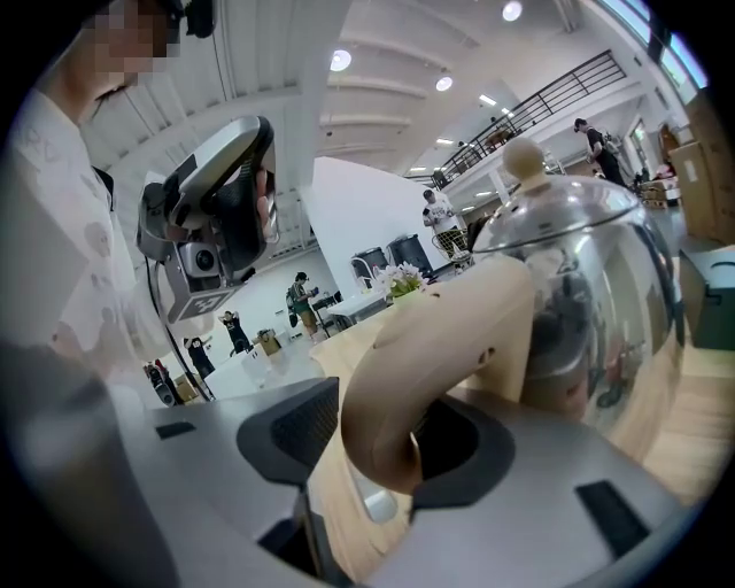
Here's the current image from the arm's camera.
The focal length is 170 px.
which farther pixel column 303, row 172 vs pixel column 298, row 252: pixel column 298, row 252
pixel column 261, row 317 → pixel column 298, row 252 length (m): 2.34
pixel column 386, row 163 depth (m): 5.69
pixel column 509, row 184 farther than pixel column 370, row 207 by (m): 0.88
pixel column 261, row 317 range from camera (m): 4.75
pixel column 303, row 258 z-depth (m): 5.19
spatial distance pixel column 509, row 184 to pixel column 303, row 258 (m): 6.96
